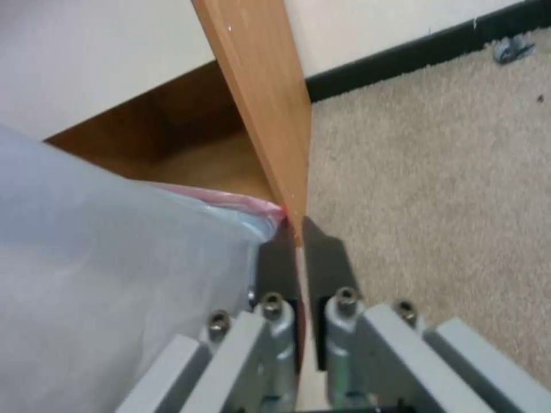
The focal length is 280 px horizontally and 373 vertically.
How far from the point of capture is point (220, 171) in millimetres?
574

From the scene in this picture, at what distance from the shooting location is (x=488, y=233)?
386mm

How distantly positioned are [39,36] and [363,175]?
1.616 ft

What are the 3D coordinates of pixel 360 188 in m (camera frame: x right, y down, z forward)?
(0.153, -0.027, 0.509)

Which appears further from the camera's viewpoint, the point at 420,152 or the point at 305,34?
the point at 305,34

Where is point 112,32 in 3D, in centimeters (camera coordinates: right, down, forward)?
(-18.5, -14.9, 31.4)

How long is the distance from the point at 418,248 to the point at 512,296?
0.377 ft

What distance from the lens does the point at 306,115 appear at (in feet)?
2.050

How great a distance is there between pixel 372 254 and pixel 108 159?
1.773 feet

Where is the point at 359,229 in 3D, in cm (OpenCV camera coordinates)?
(14.0, 2.7, 46.9)

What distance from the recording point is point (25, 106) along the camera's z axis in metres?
0.387

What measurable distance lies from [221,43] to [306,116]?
1.110ft

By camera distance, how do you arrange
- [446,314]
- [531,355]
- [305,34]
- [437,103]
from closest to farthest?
1. [531,355]
2. [446,314]
3. [437,103]
4. [305,34]

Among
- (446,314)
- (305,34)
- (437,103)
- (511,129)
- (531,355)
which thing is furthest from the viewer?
(305,34)

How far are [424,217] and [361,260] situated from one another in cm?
11.0

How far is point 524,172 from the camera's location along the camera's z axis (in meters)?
0.408

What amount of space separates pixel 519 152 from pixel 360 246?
26.5 centimetres

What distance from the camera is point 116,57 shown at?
1.092ft

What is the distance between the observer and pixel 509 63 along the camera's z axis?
514mm

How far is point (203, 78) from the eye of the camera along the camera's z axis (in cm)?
68.4

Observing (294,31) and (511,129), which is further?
(294,31)

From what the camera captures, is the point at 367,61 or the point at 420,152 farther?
the point at 367,61

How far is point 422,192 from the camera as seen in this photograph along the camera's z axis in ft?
1.499
